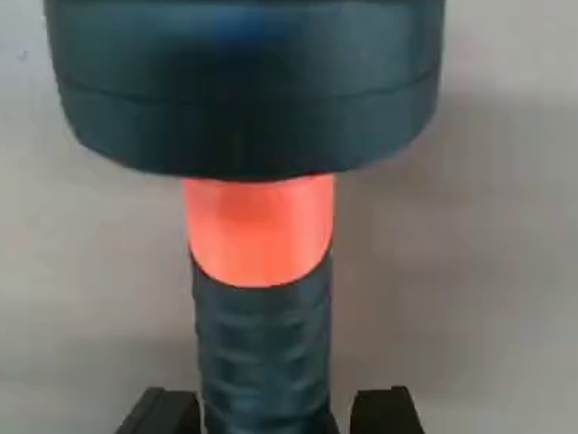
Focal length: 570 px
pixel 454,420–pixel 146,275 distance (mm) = 123
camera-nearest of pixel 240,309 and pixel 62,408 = pixel 240,309
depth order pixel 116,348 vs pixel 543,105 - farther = pixel 116,348
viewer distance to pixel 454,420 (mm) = 204
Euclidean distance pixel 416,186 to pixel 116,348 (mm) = 117
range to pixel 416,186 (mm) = 180
